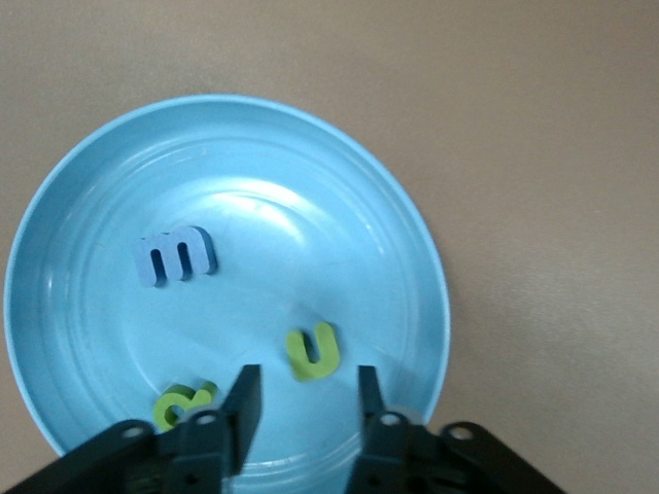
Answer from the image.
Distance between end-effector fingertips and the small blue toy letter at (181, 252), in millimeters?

Close to 88 millimeters.

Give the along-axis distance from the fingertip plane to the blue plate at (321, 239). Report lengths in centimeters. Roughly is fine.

About 3 centimeters.

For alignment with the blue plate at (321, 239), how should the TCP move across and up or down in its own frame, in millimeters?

Move 5 millimeters to the right and 66 millimeters up.

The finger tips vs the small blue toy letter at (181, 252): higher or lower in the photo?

In the photo, the finger tips appear lower than the small blue toy letter at (181, 252).

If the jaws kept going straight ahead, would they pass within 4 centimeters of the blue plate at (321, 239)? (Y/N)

N

